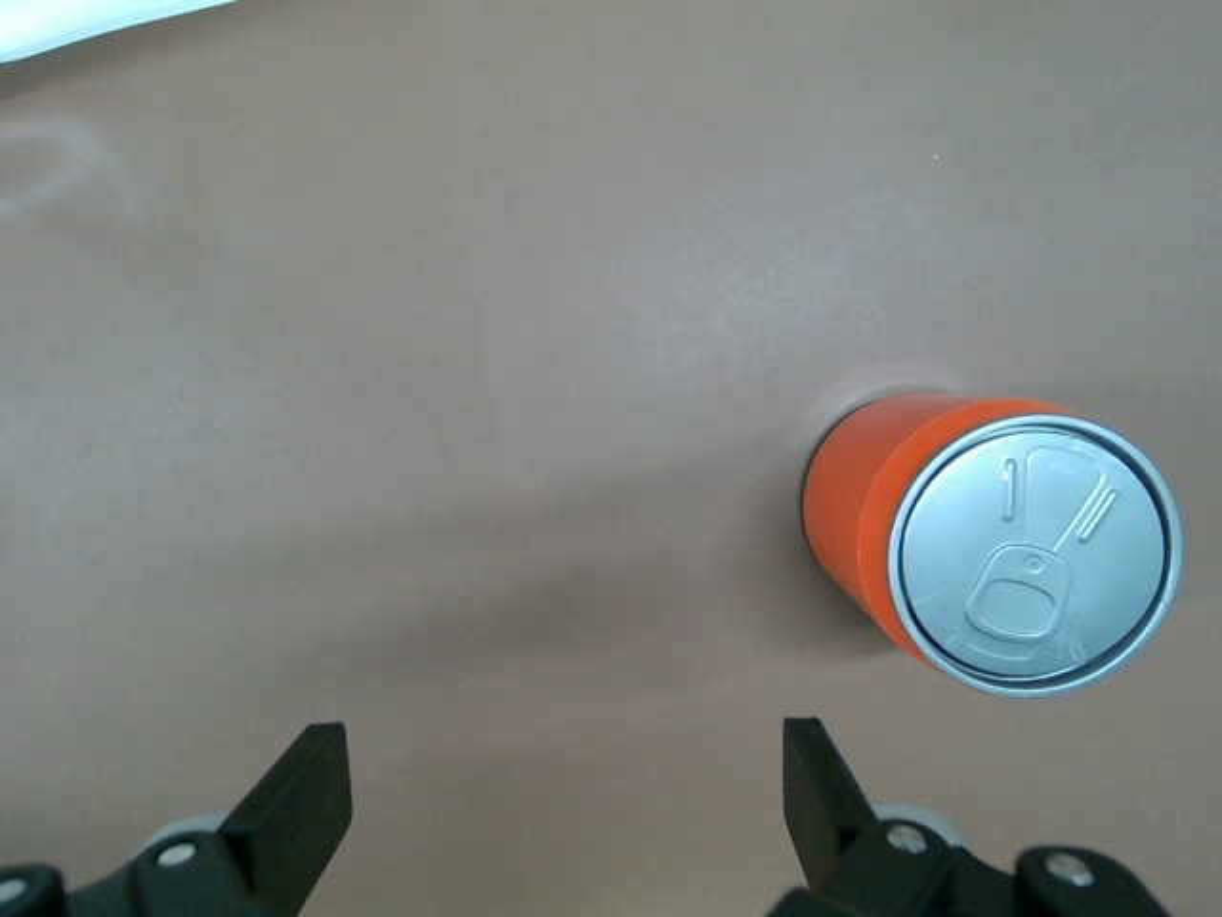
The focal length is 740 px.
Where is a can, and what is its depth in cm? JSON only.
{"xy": [1003, 533], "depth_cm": 42.2}
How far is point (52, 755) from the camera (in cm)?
69.3
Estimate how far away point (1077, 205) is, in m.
0.588
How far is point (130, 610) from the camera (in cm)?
67.1
